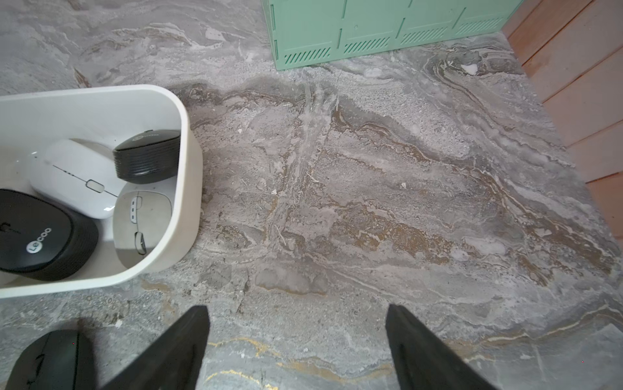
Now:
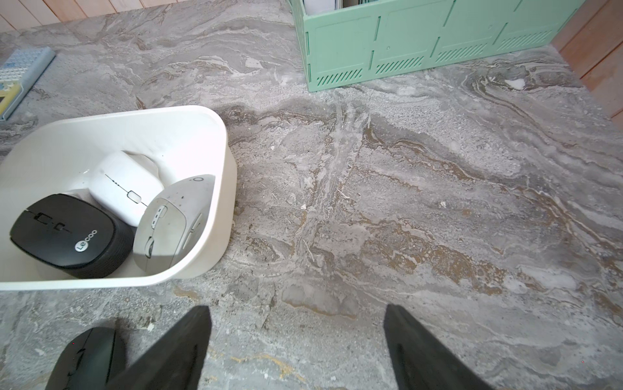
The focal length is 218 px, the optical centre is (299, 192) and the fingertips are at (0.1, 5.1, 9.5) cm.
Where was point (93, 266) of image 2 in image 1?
[51, 267]
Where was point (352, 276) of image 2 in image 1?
[322, 256]
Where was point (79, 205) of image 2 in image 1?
[24, 201]
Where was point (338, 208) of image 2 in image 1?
[308, 192]
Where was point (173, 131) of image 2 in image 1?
[127, 114]
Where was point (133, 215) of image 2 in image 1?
[94, 206]
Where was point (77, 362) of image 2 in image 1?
[36, 368]
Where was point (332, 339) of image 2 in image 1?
[304, 315]
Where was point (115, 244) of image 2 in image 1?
[75, 241]
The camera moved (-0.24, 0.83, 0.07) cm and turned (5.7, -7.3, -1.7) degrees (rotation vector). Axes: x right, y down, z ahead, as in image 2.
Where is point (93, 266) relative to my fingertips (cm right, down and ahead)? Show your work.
In image 1: (51, 267)
Lens distortion: small
Corrected for the turn = (51, 267) rotated by (-5.7, 7.3, 1.7) degrees = (98, 275)
Disparity in y = 275 - 266 = 9 px, too small to triangulate
Depth by eye ≈ 20.7 cm
Right of the camera ≈ -19.5 cm
Down from the camera ≈ 6.6 cm
From the fingertips = (right, down, depth) - fingertips = (-19.5, 6.6, 20.7) - (0.1, 5.1, 9.5) = (-19.6, 1.5, 11.2) cm
If I closed now, would that point be between the fingertips? no
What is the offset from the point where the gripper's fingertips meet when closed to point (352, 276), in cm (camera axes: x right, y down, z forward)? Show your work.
In image 1: (322, 256)
Lens distortion: small
Corrected for the turn = (322, 256) rotated by (-5.7, 7.3, 1.7) degrees = (350, 283)
Disparity in y = 283 - 276 = 7 px, too small to triangulate
Depth by eye ≈ 20.7 cm
Right of the camera ≈ 5.1 cm
Down from the camera ≈ 7.4 cm
From the fingertips = (right, down, depth) - fingertips = (5.1, 7.4, 20.7) - (0.1, 5.1, 9.5) = (5.0, 2.3, 11.2) cm
If I closed now, would that point be between the fingertips? no
